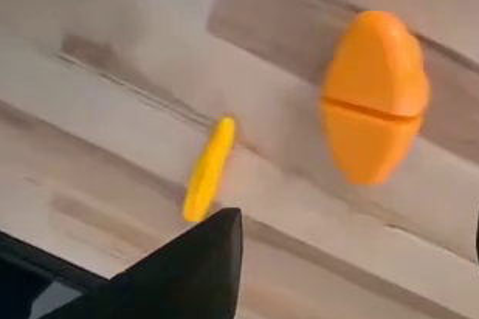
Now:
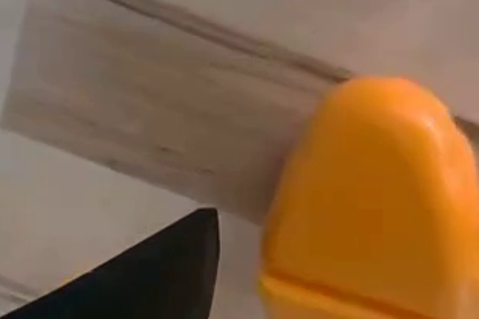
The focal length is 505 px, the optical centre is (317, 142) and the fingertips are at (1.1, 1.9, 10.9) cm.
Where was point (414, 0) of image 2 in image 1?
out of view
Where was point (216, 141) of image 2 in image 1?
[303, 41]
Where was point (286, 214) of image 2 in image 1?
[333, 69]
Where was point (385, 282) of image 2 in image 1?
[374, 102]
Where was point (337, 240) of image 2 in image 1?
[354, 81]
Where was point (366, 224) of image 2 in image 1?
[367, 73]
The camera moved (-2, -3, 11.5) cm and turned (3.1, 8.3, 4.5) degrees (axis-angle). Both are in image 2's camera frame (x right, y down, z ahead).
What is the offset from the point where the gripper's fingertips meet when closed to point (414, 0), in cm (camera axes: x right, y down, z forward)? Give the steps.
In image 1: out of view, so can't triangulate
Estimated depth ≈ 10.0 cm
Right of the camera = (x − centre x) × depth ÷ focal length = (414 − 317) × 10.0 ÷ 505 = 1.9 cm
Down from the camera = (y − centre y) × depth ÷ focal length = (0 − 142) × 10.0 ÷ 505 = -2.8 cm
Offset = (right, down, depth) − fingertips = (1.9, -2.8, 10.0) − (1.1, 1.9, 10.9) = (0.8, -4.7, -0.9) cm
Between the fingers? no
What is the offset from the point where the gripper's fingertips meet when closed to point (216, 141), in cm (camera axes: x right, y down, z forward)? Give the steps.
In image 1: (303, 41)
Lens distortion: small
With the camera's turn undone = (303, 41) rotated by (-3.1, -8.3, -4.5) degrees = (223, 72)
Parallax in y = 72 − 141 = -69 px
Pixels from centre = 72 − 142 = -70 px
Depth = (focal length × move down − pixels from centre × move ahead) ÷ parallax = (505 × (-3) − (-70) × 11.5) ÷ (-69) = (-1515 − (-805)) ÷ (-69) = -710 ÷ (-69) = 10.3 cm
Right of the camera = (x − centre x) × depth ÷ focal length = (216 − 317) × 10.3 ÷ 505 = -2.1 cm
Down from the camera = (y − centre y) × depth ÷ focal length = (141 − 142) × 10.3 ÷ 505 = 0.0 cm
Offset = (right, down, depth) − fingertips = (-2.1, 0.0, 10.3) − (1.1, 1.9, 10.9) = (-3.2, -1.9, -0.6) cm
Between the fingers? no
